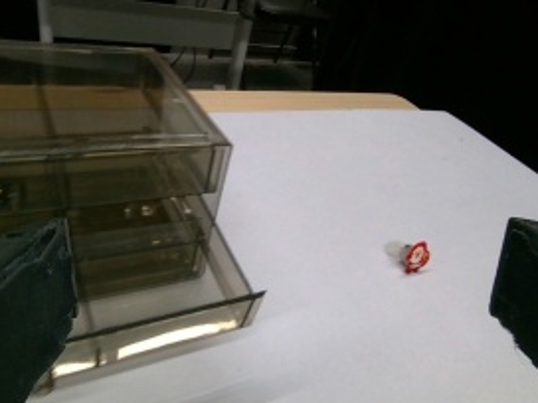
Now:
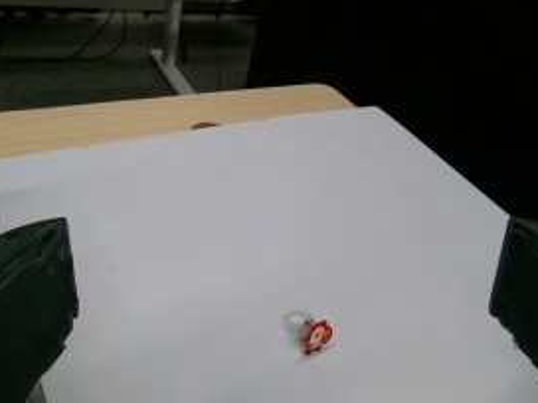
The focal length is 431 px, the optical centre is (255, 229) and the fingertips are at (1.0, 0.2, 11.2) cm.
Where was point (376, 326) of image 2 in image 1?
[466, 263]
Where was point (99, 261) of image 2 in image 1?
[229, 189]
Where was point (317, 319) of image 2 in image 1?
[417, 241]
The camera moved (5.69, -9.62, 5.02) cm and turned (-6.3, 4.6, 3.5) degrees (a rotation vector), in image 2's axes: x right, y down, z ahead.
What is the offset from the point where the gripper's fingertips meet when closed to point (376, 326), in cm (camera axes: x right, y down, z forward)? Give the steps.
Same point in image 1: (466, 263)
Lens distortion: small
Corrected for the turn = (466, 263) rotated by (6.3, -4.6, -3.5) degrees = (425, 204)
Disparity in y = 204 - 326 = -122 px
Pixels from centre = 204 - 229 = -25 px
Depth = (focal length * move down - pixels from centre * move ahead) / disparity = (431 * (-9.62) - (-25) * 5.02) / (-122) = (-4146.22 - (-125.5)) / (-122) = -4020.72 / (-122) = 33.0 cm
Right of the camera = (x - centre x) * depth / focal length = (376 - 255) * 33.0 / 431 = 9.3 cm
Down from the camera = (y - centre y) * depth / focal length = (326 - 229) * 33.0 / 431 = 7.4 cm
From the fingertips = (right, down, depth) - fingertips = (9.3, 7.4, 33.0) - (1.0, 0.2, 11.2) = (8.3, 7.2, 21.8) cm
Between the fingers? no
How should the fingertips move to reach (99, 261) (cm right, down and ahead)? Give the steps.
Same point in image 1: (229, 189)
Lens distortion: small
Corrected for the turn = (229, 189) rotated by (6.3, -4.6, -3.5) degrees = (189, 143)
Disparity in y = 143 - 261 = -118 px
Pixels from centre = 143 - 229 = -86 px
Depth = (focal length * move down - pixels from centre * move ahead) / disparity = (431 * (-9.62) - (-86) * 5.02) / (-118) = (-4146.22 - (-431.72)) / (-118) = -3714.5 / (-118) = 31.5 cm
Right of the camera = (x - centre x) * depth / focal length = (99 - 255) * 31.5 / 431 = -11.4 cm
Down from the camera = (y - centre y) * depth / focal length = (261 - 229) * 31.5 / 431 = 2.3 cm
From the fingertips = (right, down, depth) - fingertips = (-11.4, 2.3, 31.5) - (1.0, 0.2, 11.2) = (-12.4, 2.1, 20.3) cm
Between the fingers? no
